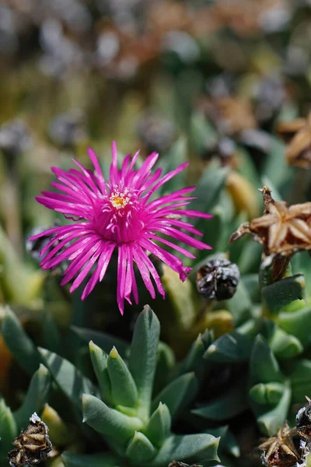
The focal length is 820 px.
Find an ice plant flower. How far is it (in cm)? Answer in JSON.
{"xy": [117, 225], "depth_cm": 18.3}
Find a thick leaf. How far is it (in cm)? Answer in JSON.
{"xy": [145, 356], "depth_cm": 18.4}
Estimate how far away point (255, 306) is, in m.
0.215
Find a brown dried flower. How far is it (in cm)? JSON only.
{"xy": [30, 444], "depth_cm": 18.4}
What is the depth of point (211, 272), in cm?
19.6
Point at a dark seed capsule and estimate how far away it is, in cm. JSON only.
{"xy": [218, 279], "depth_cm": 19.3}
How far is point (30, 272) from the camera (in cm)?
24.6
